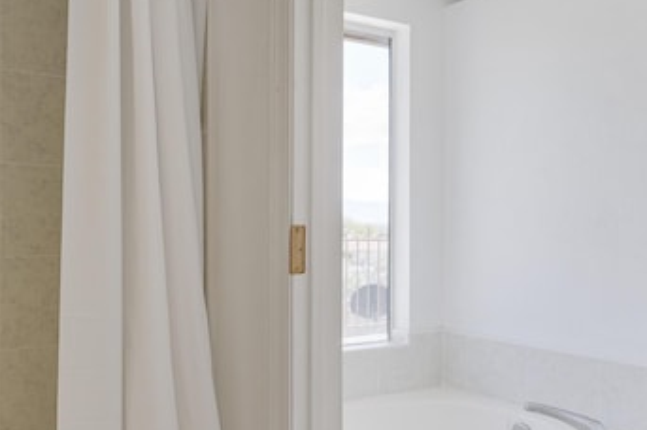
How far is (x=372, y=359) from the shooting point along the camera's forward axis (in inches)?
124

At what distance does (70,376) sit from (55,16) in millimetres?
1550

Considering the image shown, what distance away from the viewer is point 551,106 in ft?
10.1

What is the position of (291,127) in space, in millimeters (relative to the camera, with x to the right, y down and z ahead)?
(-69, -173, 1210)

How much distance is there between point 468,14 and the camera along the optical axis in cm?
339

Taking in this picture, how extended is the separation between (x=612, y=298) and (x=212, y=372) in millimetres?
2100

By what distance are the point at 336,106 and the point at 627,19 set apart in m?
2.09

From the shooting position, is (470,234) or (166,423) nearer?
(166,423)

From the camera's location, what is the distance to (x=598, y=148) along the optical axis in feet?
9.56

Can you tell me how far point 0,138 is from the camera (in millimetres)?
2064

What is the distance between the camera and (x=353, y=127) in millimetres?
3232

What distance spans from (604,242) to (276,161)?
2.11 metres

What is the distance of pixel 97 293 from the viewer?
126cm

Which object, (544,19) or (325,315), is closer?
(325,315)

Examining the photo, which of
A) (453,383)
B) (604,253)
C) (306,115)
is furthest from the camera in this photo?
(453,383)

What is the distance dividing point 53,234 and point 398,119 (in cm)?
193

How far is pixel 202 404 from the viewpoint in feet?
4.35

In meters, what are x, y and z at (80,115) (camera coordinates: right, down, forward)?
(-0.54, -0.22, 1.29)

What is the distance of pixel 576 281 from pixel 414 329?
32.1 inches

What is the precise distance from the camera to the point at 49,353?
2.15 metres

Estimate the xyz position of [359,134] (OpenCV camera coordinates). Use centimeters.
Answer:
(17, -42, 325)

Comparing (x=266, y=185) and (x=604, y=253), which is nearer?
(x=266, y=185)

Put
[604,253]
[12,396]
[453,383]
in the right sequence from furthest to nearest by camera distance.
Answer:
[453,383] → [604,253] → [12,396]
